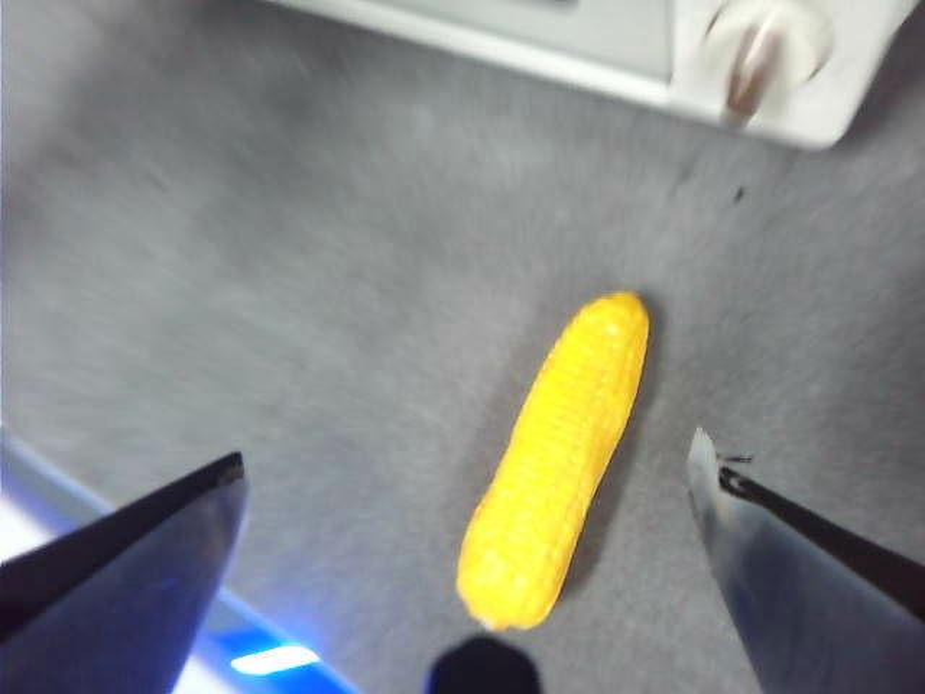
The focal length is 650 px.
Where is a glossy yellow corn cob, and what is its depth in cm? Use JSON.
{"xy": [525, 528], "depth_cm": 22.6}
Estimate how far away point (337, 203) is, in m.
0.33
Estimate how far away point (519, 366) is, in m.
0.28
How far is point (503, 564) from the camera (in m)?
0.22
